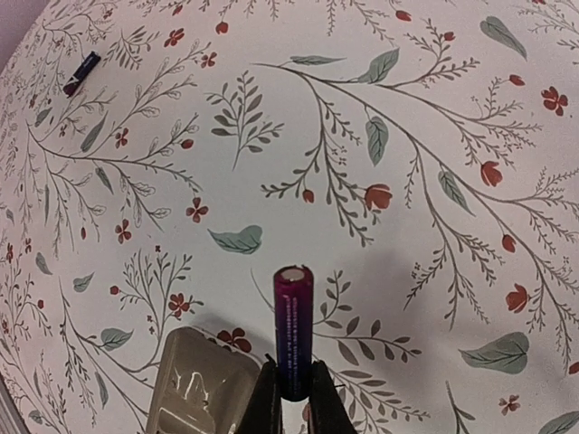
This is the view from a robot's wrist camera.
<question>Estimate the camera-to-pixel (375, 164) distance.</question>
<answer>13.0 cm</answer>
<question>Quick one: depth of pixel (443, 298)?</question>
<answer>11.4 cm</answer>
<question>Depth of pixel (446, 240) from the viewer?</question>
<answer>11.7 cm</answer>
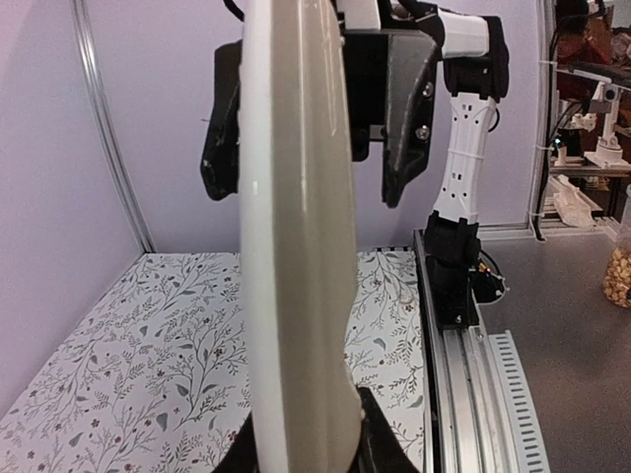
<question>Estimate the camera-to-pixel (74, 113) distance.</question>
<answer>63.7 cm</answer>
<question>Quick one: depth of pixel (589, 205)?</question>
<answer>66.3 cm</answer>
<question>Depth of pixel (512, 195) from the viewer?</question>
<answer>66.7 cm</answer>
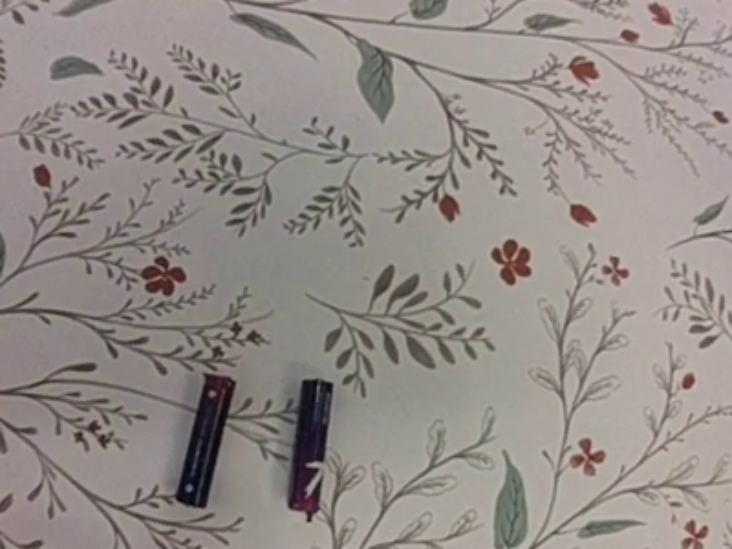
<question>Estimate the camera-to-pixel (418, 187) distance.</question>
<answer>23.4 cm</answer>
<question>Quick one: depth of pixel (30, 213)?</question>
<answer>20.8 cm</answer>
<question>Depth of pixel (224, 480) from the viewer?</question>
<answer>19.4 cm</answer>
